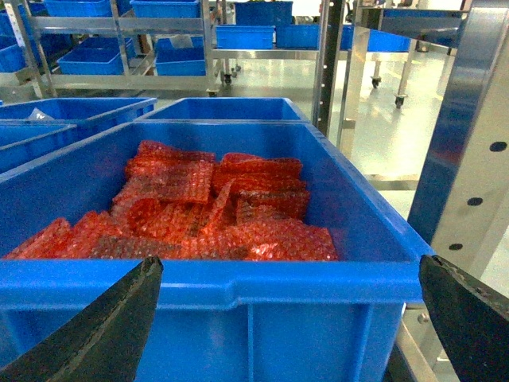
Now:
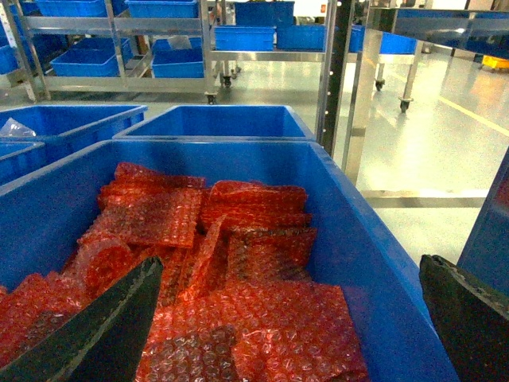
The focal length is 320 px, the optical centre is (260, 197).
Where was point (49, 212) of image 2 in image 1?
[91, 174]
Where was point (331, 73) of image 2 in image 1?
[324, 67]
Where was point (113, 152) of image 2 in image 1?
[135, 132]
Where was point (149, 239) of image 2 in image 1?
[172, 197]
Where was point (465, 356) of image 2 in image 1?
on the gripper
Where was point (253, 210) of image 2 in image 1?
[256, 177]
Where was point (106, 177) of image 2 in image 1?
[130, 153]
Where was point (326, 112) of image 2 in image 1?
[321, 102]
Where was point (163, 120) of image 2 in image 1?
[173, 109]
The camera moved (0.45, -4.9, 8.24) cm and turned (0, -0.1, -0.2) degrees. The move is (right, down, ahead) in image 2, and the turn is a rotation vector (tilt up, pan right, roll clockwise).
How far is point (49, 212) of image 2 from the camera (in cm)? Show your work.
Same point in image 1: (91, 174)
Lens distortion: small
Without the rotation = (91, 174) rotated by (0, 0.1, 0.2) degrees = (92, 173)
Disparity in x = 92 - 49 = 43 px
Pixels from centre = 92 - 260 = -168 px
Depth = (focal length * move right - pixels from centre * move ahead) / disparity = (320 * 0.45 - (-168) * 8.24) / 43 = (144 - (-1384.32)) / 43 = 1528.32 / 43 = 35.5 cm
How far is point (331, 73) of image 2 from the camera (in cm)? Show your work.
Same point in image 1: (324, 67)
Lens distortion: small
Without the rotation = (324, 67) rotated by (0, 0.1, 0.2) degrees = (325, 67)
Disparity in x = 325 - 331 = -6 px, too small to triangulate
Estimated depth ~ 74.1 cm
